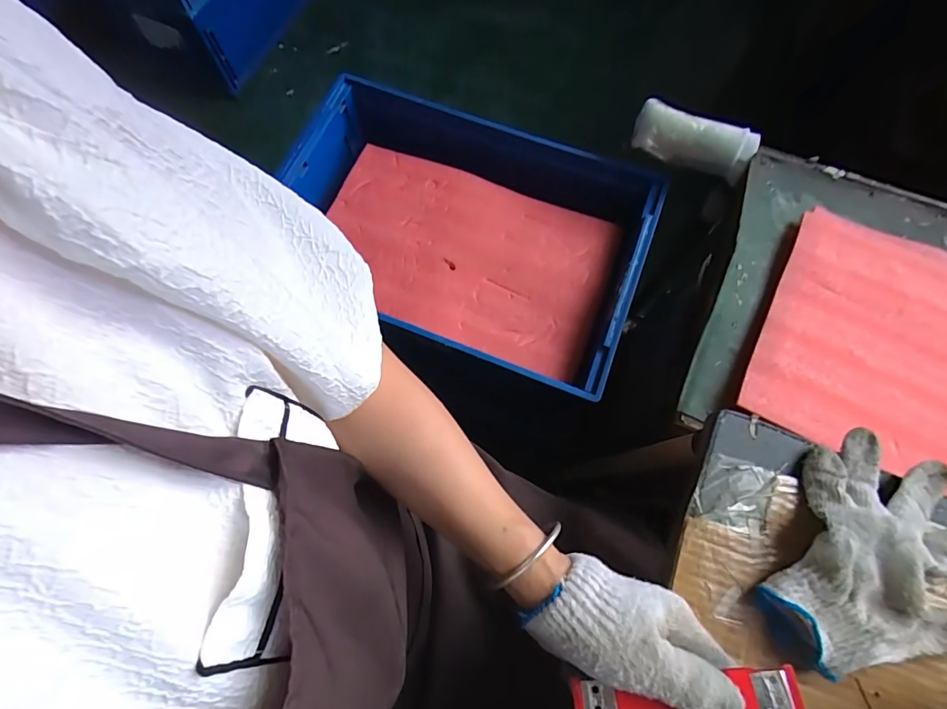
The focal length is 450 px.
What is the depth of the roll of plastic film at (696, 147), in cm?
59.7
